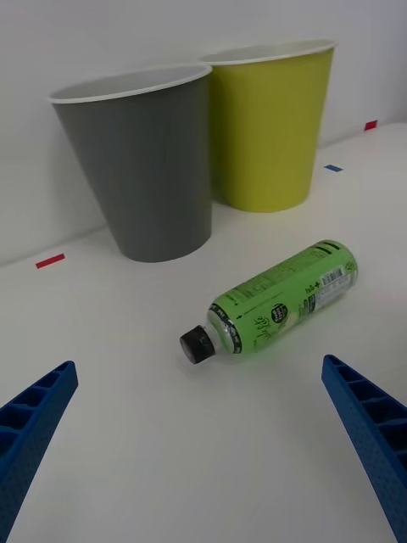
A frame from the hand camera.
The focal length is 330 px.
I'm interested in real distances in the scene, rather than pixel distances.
Give me the direct distance from the spot at (79, 208) to the spot at (264, 45). 415 mm
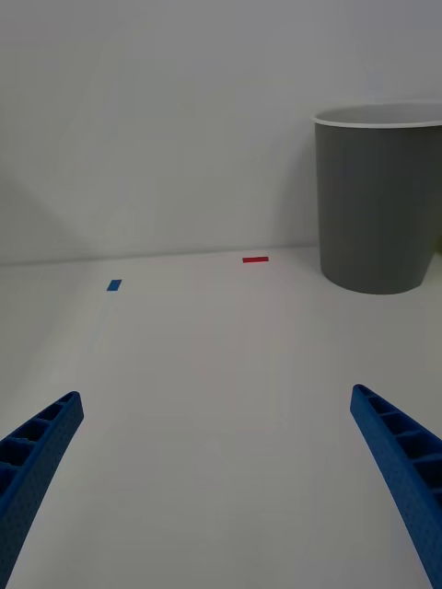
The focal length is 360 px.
Give me the direct distance from the spot at (320, 323) to the spot at (409, 390). 136 mm
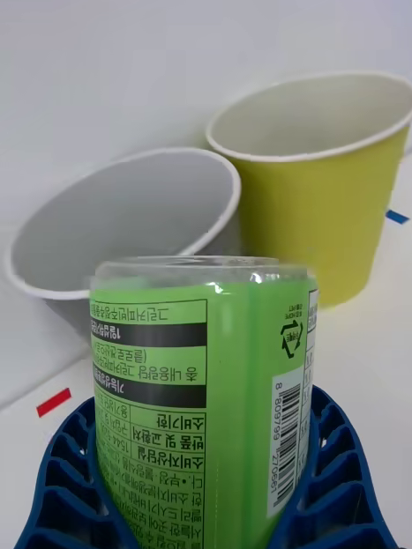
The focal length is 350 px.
Give me the direct distance from the spot at (51, 142) to the spot at (48, 36). 86 mm
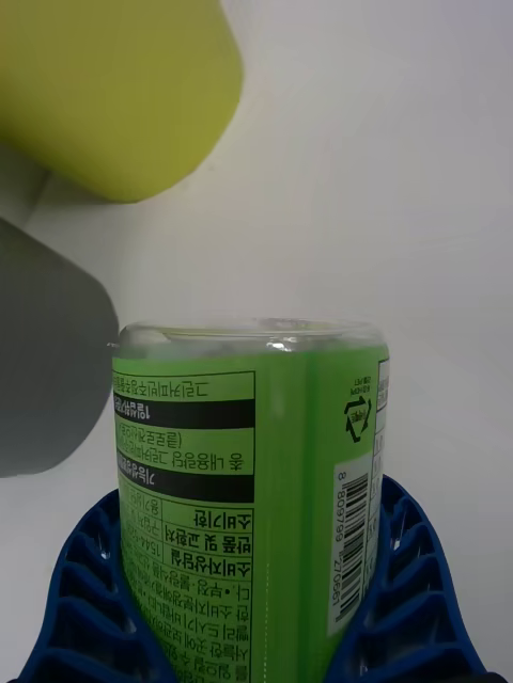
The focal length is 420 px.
Give me the direct distance from the spot at (173, 80) to the spot at (346, 139). 102 mm
